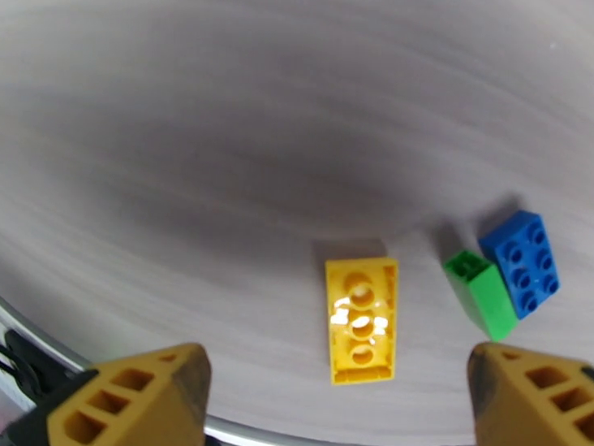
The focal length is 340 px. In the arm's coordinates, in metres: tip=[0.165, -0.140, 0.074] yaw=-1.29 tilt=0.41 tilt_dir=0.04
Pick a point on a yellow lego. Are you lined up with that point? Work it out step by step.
Yellow lego: pixel (362, 285)
Where the gripper would land: (320, 292)
Offset right in the image ≈ 0.017 m
Offset up in the image ≈ 0.008 m
Image right, in the arm's axes = (cos(yaw), sin(yaw)) = (cos(-1.29), sin(-1.29)) = (0.277, -0.961)
Image up, in the arm's axes = (-sin(yaw), cos(yaw)) = (0.961, 0.277)
Move = offset right × image right + offset up × image up = 0.017 × (0.277, -0.961) + 0.008 × (0.961, 0.277) = (0.012, -0.014) m
New position = tip + move = (0.165, -0.140) + (0.012, -0.014) = (0.177, -0.154) m
Distance to move = √(0.012² + (-0.014)²) = 0.018 m
Lined up (within 0.02 m)? 0.018 < 0.02, so yes
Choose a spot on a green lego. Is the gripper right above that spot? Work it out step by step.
Green lego: pixel (475, 277)
Where the gripper would land: (320, 292)
Offset right in the image ≈ 0.067 m
Offset up in the image ≈ 0.011 m
Image right, in the arm's axes = (cos(yaw), sin(yaw)) = (cos(-1.29), sin(-1.29)) = (0.277, -0.961)
Image up, in the arm's axes = (-sin(yaw), cos(yaw)) = (0.961, 0.277)
Move = offset right × image right + offset up × image up = 0.067 × (0.277, -0.961) + 0.011 × (0.961, 0.277) = (0.029, -0.061) m
New position = tip + move = (0.165, -0.140) + (0.029, -0.061) = (0.194, -0.201) m
Distance to move = √(0.029² + (-0.061)²) = 0.068 m
Lined up (within 0.02 m)? 0.068 ≥ 0.02, so no
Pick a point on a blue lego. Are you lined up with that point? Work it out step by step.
Blue lego: pixel (518, 246)
Where the gripper would land: (320, 292)
Offset right in the image ≈ 0.091 m
Offset up in the image ≈ 0.024 m
Image right, in the arm's axes = (cos(yaw), sin(yaw)) = (cos(-1.29), sin(-1.29)) = (0.277, -0.961)
Image up, in the arm's axes = (-sin(yaw), cos(yaw)) = (0.961, 0.277)
Move = offset right × image right + offset up × image up = 0.091 × (0.277, -0.961) + 0.024 × (0.961, 0.277) = (0.048, -0.081) m
New position = tip + move = (0.165, -0.140) + (0.048, -0.081) = (0.213, -0.221) m
Distance to move = √(0.048² + (-0.081)²) = 0.094 m
Lined up (within 0.02 m)? 0.094 ≥ 0.02, so no
